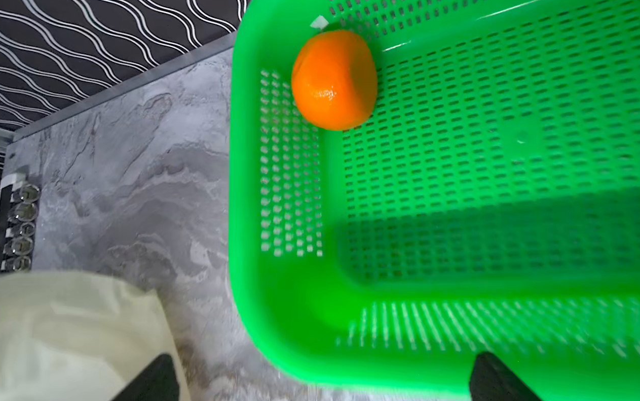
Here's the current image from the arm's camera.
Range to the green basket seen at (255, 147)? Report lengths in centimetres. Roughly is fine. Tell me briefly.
The estimated depth of the green basket seen at (255, 147) from the camera is 24 cm.
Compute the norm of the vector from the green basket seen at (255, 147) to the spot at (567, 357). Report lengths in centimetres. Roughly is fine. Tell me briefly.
From the green basket seen at (255, 147) to the spot at (567, 357) it is 21 cm.
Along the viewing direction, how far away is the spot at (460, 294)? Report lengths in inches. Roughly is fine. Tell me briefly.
The spot at (460, 294) is at a depth of 9 in.
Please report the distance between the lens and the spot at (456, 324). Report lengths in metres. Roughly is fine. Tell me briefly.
Measured from the camera, the spot at (456, 324) is 0.20 m away.
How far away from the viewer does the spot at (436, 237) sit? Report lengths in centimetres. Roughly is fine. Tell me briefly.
Relative to the camera, the spot at (436, 237) sits at a depth of 26 cm.
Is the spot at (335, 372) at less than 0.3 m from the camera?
yes
